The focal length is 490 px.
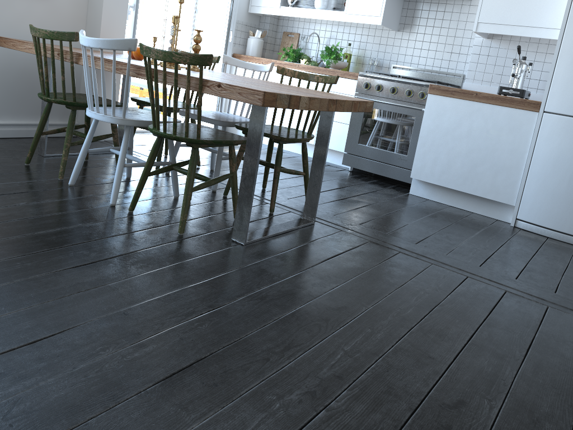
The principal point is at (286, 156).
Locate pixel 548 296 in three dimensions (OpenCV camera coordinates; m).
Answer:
(1.19, 0.64, 2.24)

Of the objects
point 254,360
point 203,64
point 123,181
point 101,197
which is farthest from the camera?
point 123,181

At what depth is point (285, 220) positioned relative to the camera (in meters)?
2.73

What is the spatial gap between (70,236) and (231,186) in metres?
0.81

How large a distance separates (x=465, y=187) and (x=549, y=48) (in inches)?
52.7

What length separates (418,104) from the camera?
4005mm

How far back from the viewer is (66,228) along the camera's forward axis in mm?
2111

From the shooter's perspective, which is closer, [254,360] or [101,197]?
[254,360]

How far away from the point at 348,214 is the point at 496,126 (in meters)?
1.31

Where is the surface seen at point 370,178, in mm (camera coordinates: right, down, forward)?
(728, 197, 4286)

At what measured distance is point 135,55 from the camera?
3.26m

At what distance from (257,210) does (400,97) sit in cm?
185

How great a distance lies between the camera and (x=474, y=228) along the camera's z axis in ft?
10.6

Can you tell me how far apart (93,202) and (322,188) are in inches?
66.3

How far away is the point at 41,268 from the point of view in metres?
1.73

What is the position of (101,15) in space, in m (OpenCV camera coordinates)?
(-1.40, -1.06, 3.74)

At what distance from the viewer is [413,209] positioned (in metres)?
3.45

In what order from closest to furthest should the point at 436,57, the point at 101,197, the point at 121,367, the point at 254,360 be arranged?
the point at 121,367
the point at 254,360
the point at 101,197
the point at 436,57

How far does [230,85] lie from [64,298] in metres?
1.02

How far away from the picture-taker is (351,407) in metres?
1.27

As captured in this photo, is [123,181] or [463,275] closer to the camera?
[463,275]

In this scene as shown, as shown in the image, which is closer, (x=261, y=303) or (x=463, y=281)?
(x=261, y=303)

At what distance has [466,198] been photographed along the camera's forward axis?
3.69 meters
